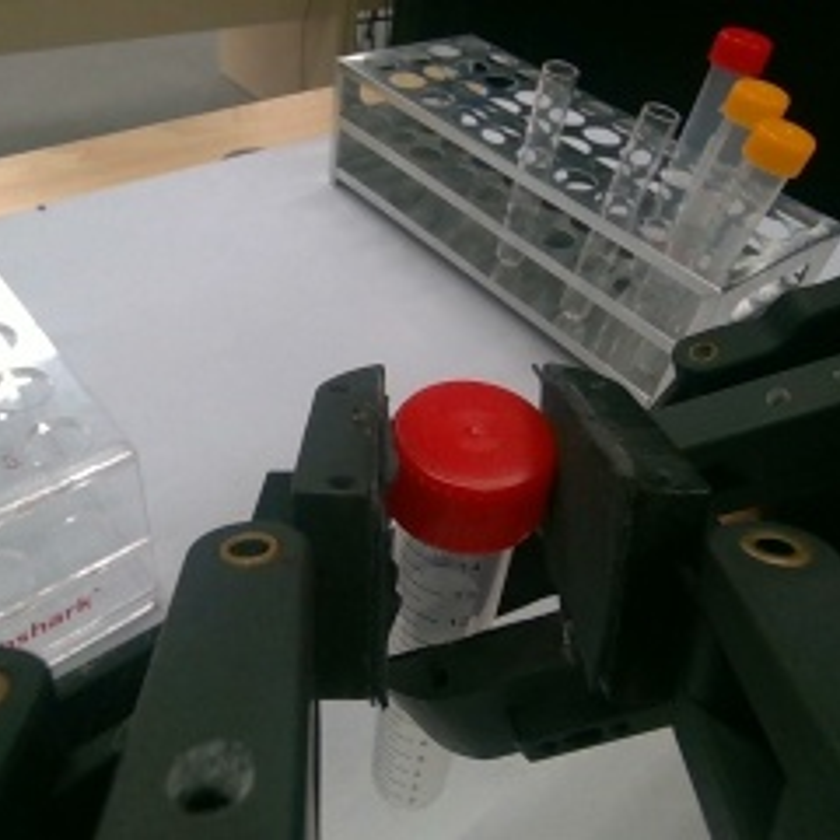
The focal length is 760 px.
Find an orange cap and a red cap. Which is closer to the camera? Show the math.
Orange cap: at (778, 148), depth: about 25.4 cm
Red cap: at (474, 442), depth: about 9.9 cm
Compare the depths: 9.9 < 25.4
Answer: red cap
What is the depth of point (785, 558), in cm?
6.9
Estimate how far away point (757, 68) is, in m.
0.30
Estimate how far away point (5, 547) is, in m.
0.19
